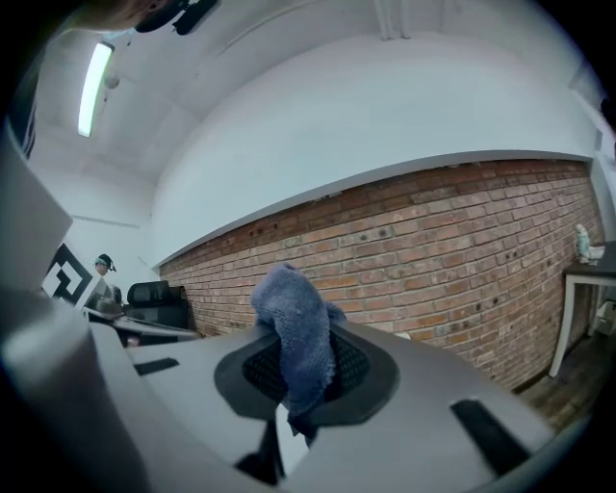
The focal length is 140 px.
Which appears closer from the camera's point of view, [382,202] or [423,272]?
[423,272]

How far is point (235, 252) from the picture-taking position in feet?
3.10

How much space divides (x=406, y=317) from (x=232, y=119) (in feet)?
6.05

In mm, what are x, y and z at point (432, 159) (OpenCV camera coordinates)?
(483, -347, 422)

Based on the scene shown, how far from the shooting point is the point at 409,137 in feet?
1.44

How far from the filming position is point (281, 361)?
74 mm

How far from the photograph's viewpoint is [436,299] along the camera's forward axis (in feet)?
1.59

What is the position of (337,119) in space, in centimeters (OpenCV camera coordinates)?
(12.8, -60.7, 55.8)

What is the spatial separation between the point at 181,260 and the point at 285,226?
1473 millimetres

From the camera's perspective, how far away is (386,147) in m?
0.47

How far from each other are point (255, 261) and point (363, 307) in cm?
65.8

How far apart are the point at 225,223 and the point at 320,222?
22.17 inches

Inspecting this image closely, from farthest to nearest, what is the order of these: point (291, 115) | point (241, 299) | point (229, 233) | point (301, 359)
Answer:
point (229, 233)
point (241, 299)
point (291, 115)
point (301, 359)

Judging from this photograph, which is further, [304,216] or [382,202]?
[304,216]

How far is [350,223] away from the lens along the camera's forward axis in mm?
656

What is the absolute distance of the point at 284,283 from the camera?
8.5 centimetres

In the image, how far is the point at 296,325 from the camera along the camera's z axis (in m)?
0.07
